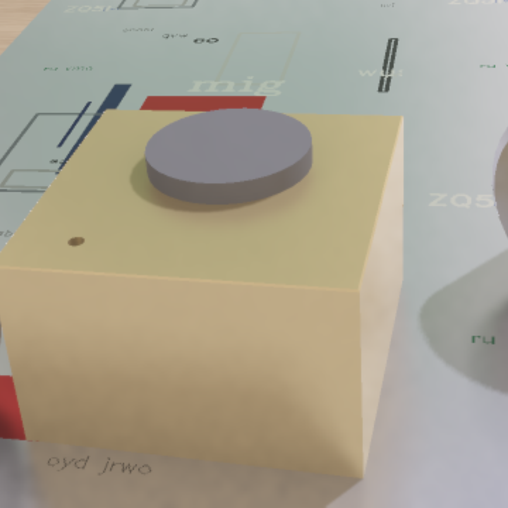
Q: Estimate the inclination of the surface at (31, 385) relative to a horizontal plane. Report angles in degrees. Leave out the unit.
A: 90
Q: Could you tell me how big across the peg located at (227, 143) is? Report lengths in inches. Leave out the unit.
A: 1.8
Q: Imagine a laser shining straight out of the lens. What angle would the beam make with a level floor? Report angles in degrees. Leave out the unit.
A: 32
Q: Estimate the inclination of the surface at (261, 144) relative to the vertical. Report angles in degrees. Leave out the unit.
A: 90
